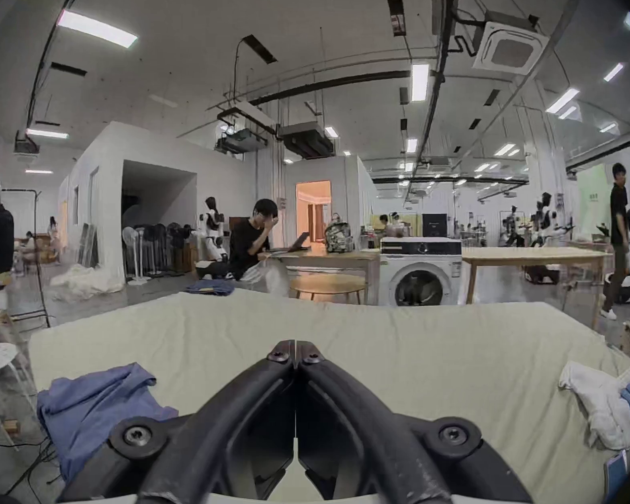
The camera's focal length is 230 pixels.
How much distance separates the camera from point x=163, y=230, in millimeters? About 4311 mm.
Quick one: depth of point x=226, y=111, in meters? About 4.194 m.
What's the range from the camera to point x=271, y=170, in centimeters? About 637.9 cm.
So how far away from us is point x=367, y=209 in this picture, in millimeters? About 7457 mm.
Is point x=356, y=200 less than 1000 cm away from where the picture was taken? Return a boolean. True
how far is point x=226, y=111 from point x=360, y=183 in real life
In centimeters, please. About 425.0 cm.
